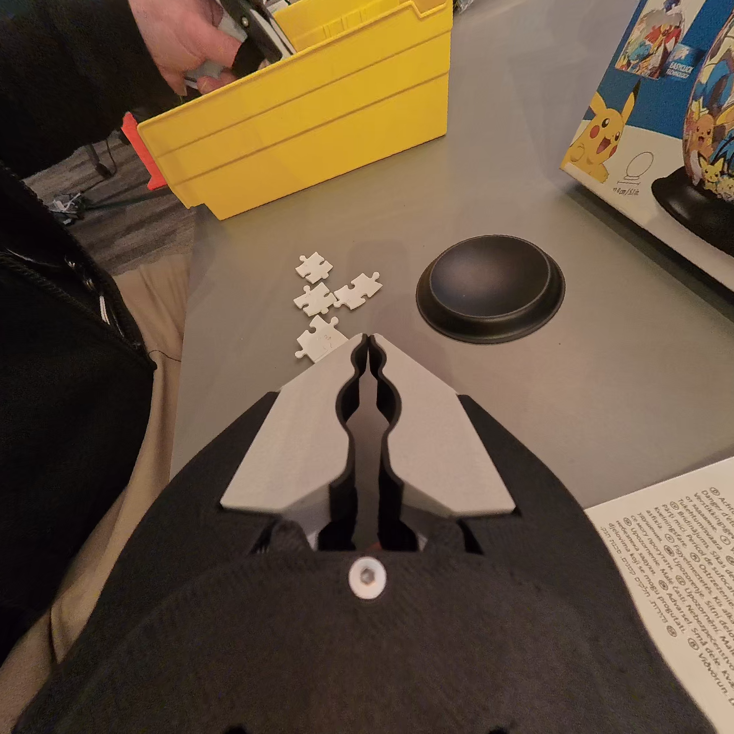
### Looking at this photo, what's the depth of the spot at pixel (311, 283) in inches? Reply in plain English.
The depth is 10.0 inches.

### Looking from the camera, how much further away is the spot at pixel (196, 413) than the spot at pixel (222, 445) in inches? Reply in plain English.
The spot at pixel (196, 413) sits 5.5 inches further back.

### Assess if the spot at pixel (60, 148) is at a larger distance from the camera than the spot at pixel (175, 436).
Yep.

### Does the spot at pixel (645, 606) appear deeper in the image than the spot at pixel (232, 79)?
Nope.

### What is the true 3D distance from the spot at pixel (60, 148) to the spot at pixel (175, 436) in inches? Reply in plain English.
Just about 15.6 inches.

